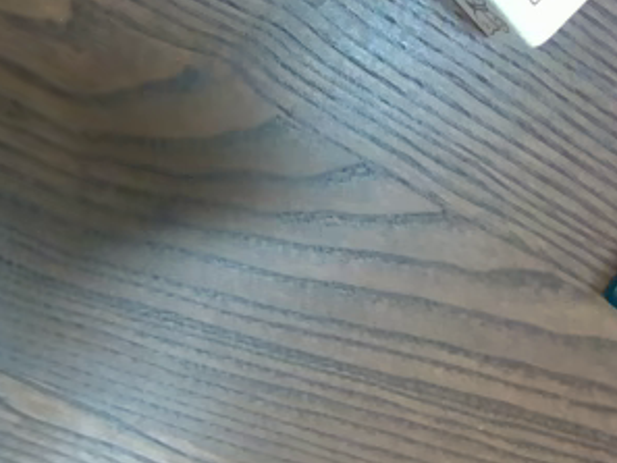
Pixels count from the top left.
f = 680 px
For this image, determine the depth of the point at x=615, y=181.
roughly 9.3 in
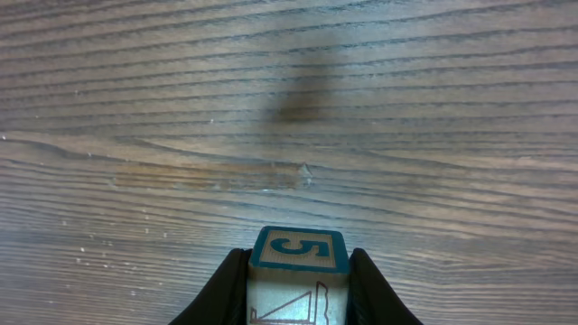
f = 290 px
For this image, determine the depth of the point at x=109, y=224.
roughly 7.9 in
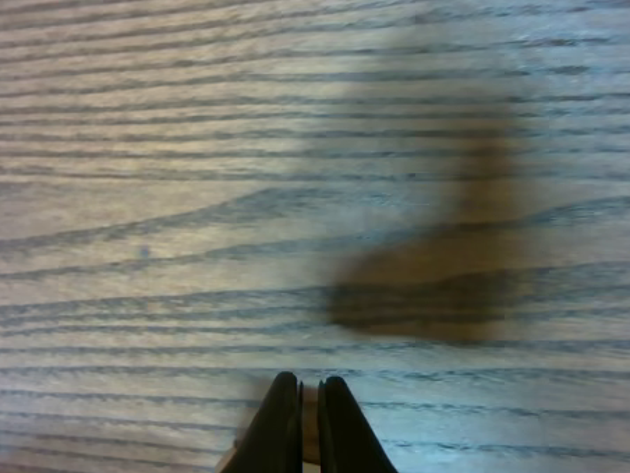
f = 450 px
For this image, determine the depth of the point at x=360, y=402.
roughly 4.6 in
